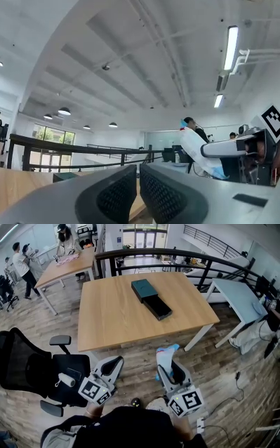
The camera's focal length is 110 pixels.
**Question:** Would you say point column 95, row 50 sits under 2 metres away from the camera?
**Answer:** no

**Question:** Tell me the distance from the viewpoint to point column 49, row 118.
**Answer:** Roughly 5.45 metres.

**Question:** What is the depth value of point column 220, row 76?
**Answer:** Estimated at 2.47 metres.

**Question:** Camera distance of point column 156, row 18?
**Answer:** 1.80 metres, roughly.

**Question:** Which one is farther, camera-wise: point column 85, row 158 or point column 75, row 27?
**Answer:** The more distant is point column 85, row 158.

**Question:** Give me the direct distance from point column 75, row 27 to point column 49, row 118.
**Answer:** Around 6.79 metres.

**Question:** Point column 102, row 29 is how far from the camera?
**Answer:** Around 2.25 metres.

**Question:** Between point column 220, row 76 and point column 95, row 50, how far is it?
**Answer:** I get 3.79 metres.

